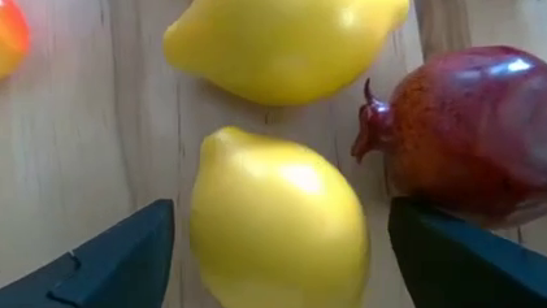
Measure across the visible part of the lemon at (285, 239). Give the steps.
Actual size ≈ 4.2 cm
Endpoints: (188, 221), (368, 255)
Size in the image = sqrt((368 - 188)^2 + (255 - 221)^2) = 183 px
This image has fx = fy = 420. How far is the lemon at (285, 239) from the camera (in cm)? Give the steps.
Depth = focal length * actual size / size in the image = 420 * 4.2 / 183 = 9.6 cm
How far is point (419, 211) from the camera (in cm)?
9.5
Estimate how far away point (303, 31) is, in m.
0.10
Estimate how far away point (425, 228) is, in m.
0.09
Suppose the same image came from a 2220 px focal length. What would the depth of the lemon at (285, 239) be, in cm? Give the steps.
Depth = focal length * actual size / size in the image = 2220 * 4.2 / 183 = 51.0 cm
